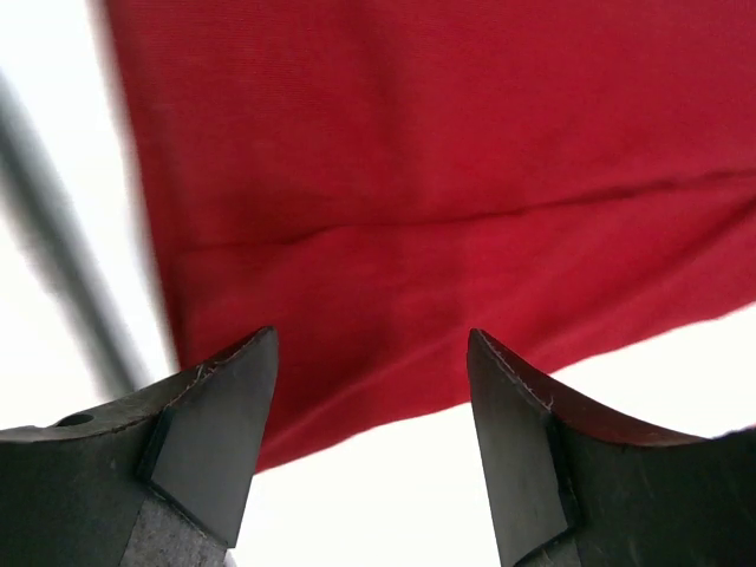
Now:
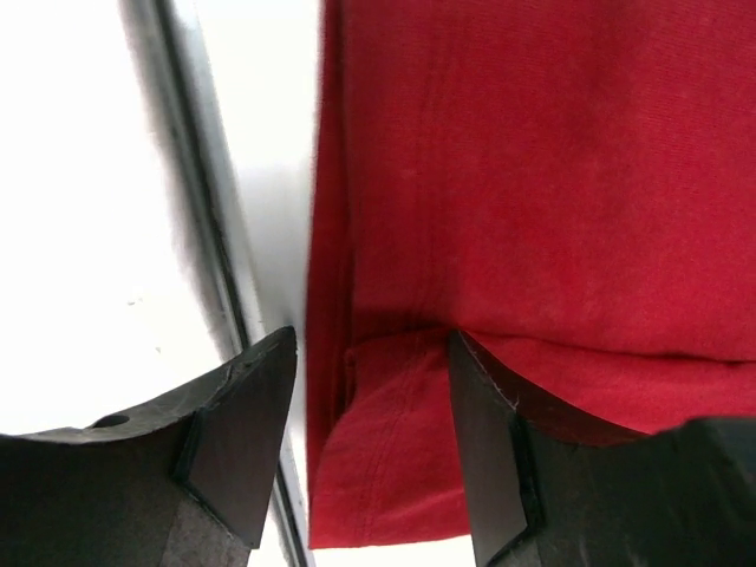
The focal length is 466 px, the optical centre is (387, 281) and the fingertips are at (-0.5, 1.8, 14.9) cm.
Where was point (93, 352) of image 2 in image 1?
out of view
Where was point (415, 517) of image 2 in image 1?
[300, 430]
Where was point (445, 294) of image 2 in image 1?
[254, 192]
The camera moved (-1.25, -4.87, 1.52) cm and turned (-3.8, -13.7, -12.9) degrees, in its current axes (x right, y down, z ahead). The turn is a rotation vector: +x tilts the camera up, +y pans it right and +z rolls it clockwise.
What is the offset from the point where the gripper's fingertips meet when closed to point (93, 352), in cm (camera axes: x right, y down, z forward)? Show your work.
Same point in image 1: out of view, so can't triangulate
Estimated depth ~ 13.8 cm
Right of the camera = (x - centre x) * depth / focal length = (93 - 387) * 13.8 / 466 = -8.7 cm
Down from the camera = (y - centre y) * depth / focal length = (352 - 281) * 13.8 / 466 = 2.1 cm
Offset = (right, down, depth) - fingertips = (-8.7, 2.1, 13.8) - (-0.5, 1.8, 14.9) = (-8.2, 0.3, -1.1) cm
Between the fingers? no
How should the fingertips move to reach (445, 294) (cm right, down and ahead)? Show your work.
Same point in image 1: (254, 192)
Lens distortion: small
Corrected for the turn = (254, 192) rotated by (3.8, 13.7, 12.9) degrees = (393, 148)
Shift in y = 148 - 294 = -146 px
Pixels from centre = 148 - 281 = -133 px
Depth = (focal length * move down - pixels from centre * move ahead) / shift = (466 * (-4.87) - (-133) * 1.52) / (-146) = (-2269.42 - (-202.16)) / (-146) = -2067.26 / (-146) = 14.2 cm
Right of the camera = (x - centre x) * depth / focal length = (445 - 387) * 14.2 / 466 = 1.8 cm
Down from the camera = (y - centre y) * depth / focal length = (294 - 281) * 14.2 / 466 = 0.4 cm
Offset = (right, down, depth) - fingertips = (1.8, 0.4, 14.2) - (-0.5, 1.8, 14.9) = (2.3, -1.4, -0.7) cm
Between the fingers? maybe
